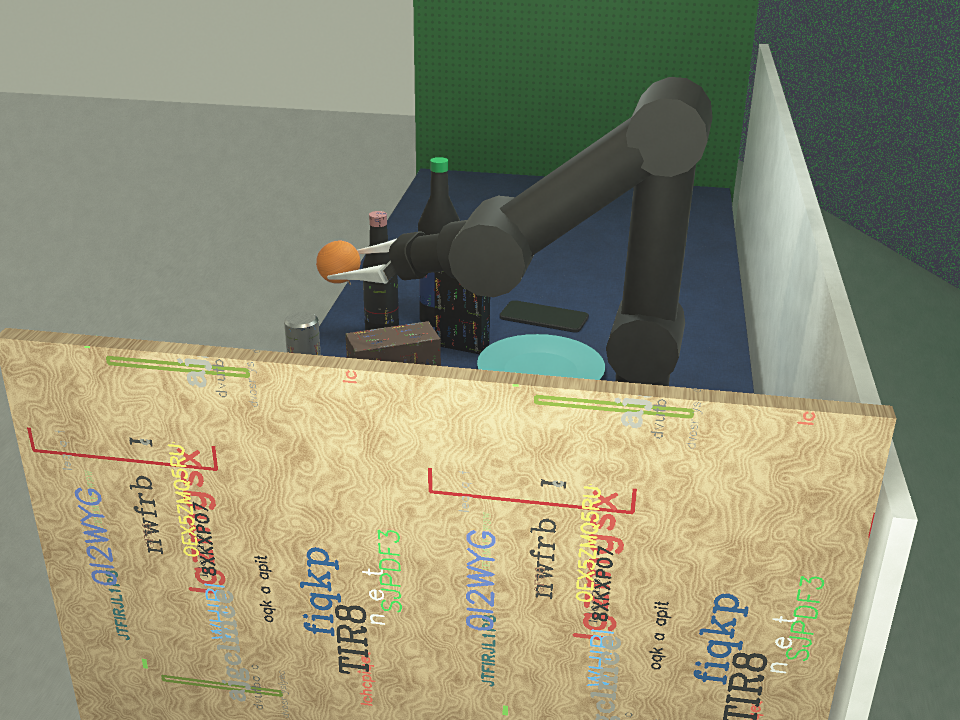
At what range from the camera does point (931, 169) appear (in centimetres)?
434.5

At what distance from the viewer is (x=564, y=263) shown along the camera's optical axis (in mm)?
2239

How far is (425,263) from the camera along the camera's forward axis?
1.487m

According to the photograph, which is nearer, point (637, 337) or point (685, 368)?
point (637, 337)

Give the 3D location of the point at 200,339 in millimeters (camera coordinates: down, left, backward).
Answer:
(-72, 983, -3853)

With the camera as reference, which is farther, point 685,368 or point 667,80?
point 685,368

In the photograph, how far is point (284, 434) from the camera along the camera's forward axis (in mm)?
989

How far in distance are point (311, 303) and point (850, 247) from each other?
2289 millimetres

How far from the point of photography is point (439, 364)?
70.92 inches

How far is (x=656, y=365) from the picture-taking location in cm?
150.8

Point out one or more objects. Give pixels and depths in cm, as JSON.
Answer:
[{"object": "phone", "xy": [544, 316], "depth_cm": 200.5}]

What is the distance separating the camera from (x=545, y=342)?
1.908 m

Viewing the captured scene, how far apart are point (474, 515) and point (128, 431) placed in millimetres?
330

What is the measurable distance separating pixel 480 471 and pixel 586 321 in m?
1.065

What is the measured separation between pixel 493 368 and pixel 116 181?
13.041 ft

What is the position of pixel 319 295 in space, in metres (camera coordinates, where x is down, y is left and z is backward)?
(-0.246, 0.613, -4.180)

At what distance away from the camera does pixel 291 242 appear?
15.206ft

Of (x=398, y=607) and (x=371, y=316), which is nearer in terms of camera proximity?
(x=398, y=607)
